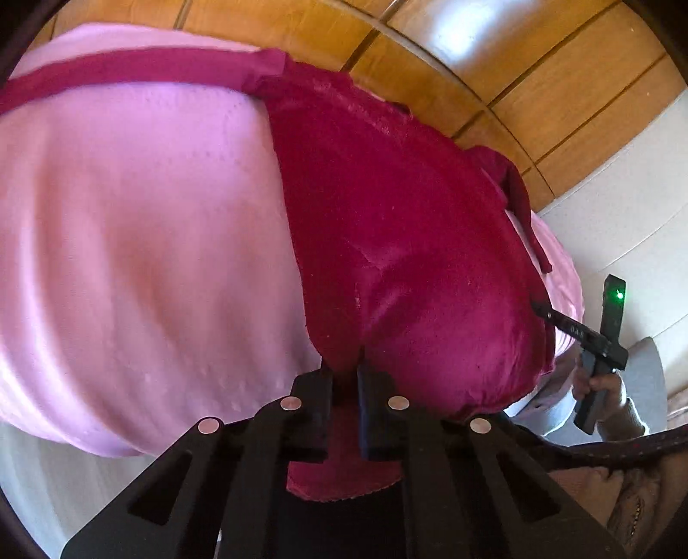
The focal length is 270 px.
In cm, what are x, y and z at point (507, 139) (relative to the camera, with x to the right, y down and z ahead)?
(51.3, -46.6, 62.5)

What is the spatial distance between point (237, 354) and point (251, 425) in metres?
0.052

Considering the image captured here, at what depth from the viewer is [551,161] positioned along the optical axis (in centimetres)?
67.6

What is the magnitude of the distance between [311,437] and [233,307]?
0.244ft

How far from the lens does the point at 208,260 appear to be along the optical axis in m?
0.121

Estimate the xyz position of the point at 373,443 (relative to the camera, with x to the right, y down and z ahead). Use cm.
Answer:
(0.8, 4.4, 6.6)

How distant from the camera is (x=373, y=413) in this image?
0.248ft

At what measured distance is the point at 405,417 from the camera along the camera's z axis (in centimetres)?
7.1

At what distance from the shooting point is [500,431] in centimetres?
5.9

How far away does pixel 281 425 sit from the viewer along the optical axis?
0.067 metres

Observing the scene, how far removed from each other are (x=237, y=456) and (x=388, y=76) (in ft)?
2.202

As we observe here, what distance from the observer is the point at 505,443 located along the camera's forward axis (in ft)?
0.178

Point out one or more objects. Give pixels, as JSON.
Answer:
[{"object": "white wall", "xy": [623, 206]}]

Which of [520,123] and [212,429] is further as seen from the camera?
[520,123]

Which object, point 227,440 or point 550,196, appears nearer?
point 227,440

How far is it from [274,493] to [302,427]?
27 millimetres

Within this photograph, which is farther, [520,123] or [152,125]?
[520,123]

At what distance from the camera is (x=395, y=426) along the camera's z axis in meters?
0.070
